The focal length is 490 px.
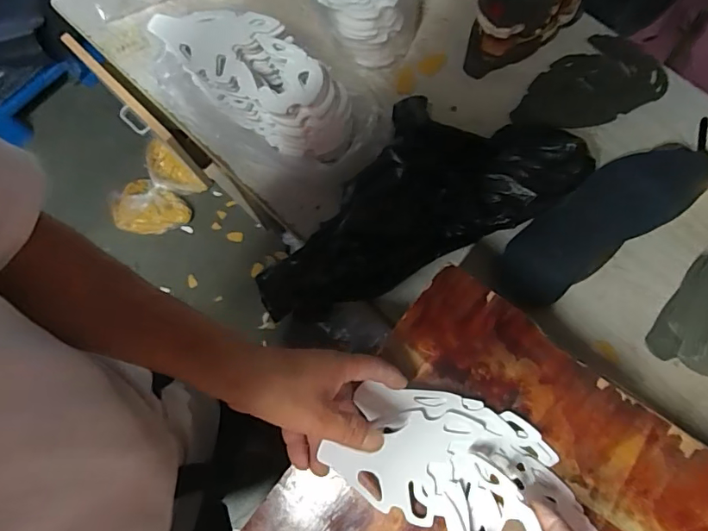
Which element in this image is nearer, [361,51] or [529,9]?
[529,9]

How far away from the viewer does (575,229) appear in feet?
2.10

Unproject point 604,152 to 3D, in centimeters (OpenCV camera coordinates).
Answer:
(36.7, -16.6, 69.9)

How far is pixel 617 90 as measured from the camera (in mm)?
711

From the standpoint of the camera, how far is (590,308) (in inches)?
24.64

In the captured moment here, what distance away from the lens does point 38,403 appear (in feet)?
0.98

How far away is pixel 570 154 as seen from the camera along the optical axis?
0.63 m

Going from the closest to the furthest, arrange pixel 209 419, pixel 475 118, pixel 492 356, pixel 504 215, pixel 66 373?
pixel 66 373, pixel 492 356, pixel 209 419, pixel 504 215, pixel 475 118

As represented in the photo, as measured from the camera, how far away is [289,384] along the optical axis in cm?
37.6

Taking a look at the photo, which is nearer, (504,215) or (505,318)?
(505,318)

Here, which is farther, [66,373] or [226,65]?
[226,65]

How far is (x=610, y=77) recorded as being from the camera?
718 mm

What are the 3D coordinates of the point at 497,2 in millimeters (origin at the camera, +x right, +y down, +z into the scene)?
(208, -381, 697)

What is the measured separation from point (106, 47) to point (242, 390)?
2.364ft

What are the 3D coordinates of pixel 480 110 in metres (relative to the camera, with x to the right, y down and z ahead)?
(0.190, -0.231, 0.720)

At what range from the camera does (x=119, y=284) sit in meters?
0.38

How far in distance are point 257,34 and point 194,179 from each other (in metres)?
0.99

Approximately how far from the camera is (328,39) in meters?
0.76

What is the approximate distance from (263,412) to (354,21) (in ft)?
1.80

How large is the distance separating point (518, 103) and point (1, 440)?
0.71 meters

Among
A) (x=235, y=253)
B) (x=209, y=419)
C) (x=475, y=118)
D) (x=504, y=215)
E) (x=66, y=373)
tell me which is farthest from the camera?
(x=235, y=253)

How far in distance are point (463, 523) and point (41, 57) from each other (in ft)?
5.39

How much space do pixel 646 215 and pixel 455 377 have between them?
36.0 cm
